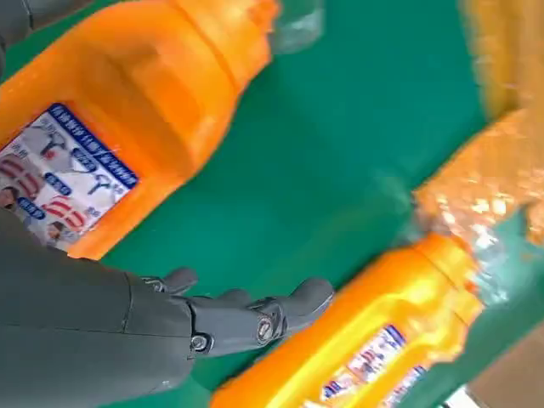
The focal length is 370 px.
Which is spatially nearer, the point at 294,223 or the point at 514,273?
the point at 294,223

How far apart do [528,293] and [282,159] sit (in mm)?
501

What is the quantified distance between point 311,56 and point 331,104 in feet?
0.122

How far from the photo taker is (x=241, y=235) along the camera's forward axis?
271 millimetres

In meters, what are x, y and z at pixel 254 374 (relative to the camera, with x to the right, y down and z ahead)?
(-0.015, 0.144, 0.307)

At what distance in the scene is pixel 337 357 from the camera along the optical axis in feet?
0.970

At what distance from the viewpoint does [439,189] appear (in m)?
0.347

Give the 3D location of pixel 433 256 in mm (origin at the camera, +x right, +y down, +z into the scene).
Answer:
(135, 44, 321)

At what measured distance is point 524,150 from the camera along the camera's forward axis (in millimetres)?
369

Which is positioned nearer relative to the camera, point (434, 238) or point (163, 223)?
point (163, 223)

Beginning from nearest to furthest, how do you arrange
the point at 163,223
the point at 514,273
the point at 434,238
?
the point at 163,223 → the point at 434,238 → the point at 514,273

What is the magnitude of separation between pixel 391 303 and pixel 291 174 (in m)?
0.136

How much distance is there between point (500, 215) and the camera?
1.316 ft

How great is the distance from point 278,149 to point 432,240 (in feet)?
0.561

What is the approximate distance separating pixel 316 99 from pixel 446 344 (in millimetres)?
274

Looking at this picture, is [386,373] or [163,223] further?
[386,373]

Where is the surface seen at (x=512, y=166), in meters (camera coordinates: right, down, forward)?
(0.231, -0.037, 0.372)

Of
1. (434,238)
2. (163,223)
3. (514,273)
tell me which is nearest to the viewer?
(163,223)

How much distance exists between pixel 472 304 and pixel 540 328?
1.235ft

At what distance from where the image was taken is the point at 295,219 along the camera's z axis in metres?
0.290

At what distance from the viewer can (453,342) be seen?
1.209 feet

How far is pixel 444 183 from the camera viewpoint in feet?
1.136

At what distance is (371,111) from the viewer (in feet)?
0.906
